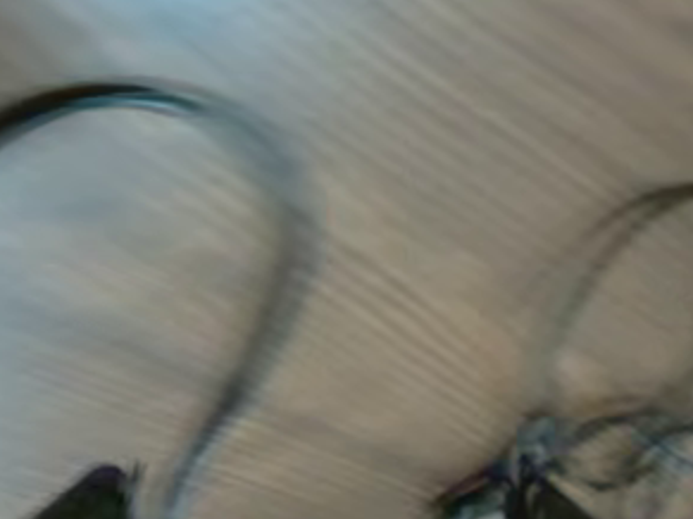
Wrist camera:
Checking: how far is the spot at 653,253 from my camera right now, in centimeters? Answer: Approx. 31 centimeters.
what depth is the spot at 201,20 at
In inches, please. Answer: Approx. 7 inches.
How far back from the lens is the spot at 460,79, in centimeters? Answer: Approx. 22 centimeters.
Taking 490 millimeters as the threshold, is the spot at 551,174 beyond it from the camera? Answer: No.
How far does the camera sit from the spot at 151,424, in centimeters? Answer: Approx. 24 centimeters.
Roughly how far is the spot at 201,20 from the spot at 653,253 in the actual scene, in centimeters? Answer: Approx. 21 centimeters.
